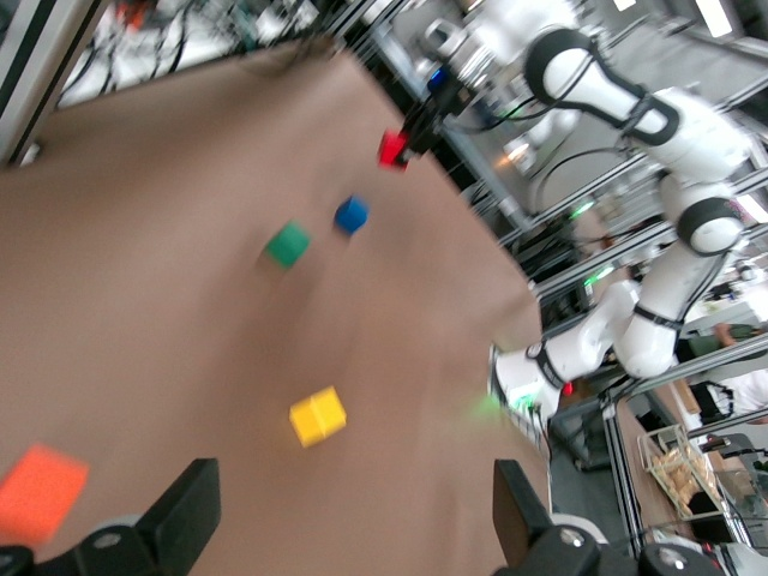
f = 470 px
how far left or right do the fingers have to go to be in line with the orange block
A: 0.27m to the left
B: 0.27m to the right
A
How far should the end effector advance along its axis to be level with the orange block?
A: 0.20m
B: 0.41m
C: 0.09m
A
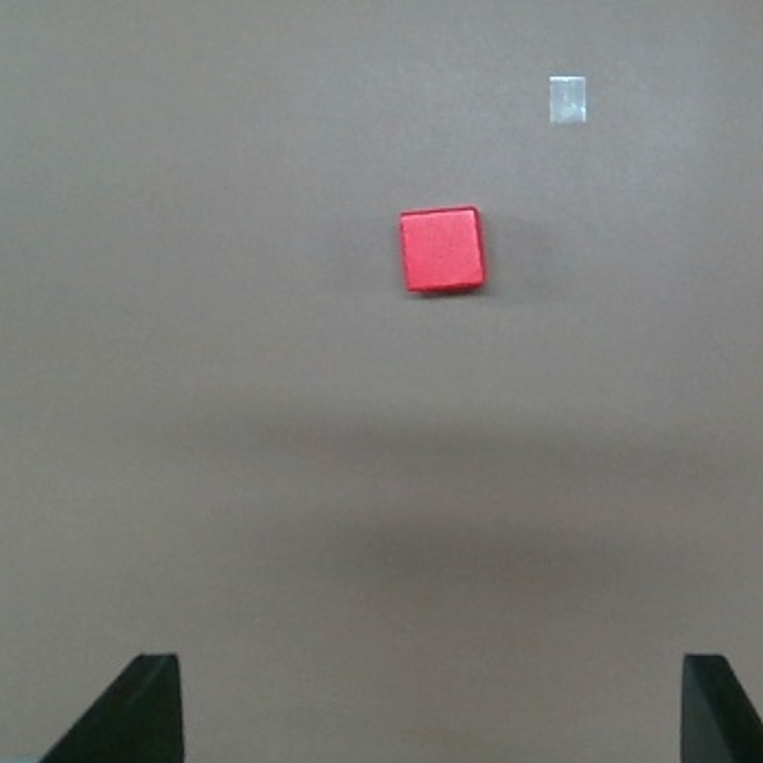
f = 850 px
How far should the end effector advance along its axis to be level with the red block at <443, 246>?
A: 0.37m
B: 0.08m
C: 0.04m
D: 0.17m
A
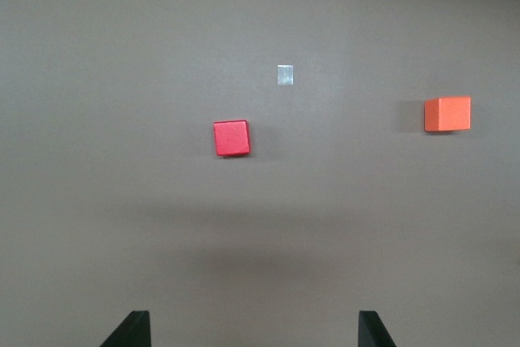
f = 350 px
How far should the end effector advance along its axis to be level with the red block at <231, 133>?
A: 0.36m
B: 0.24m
A
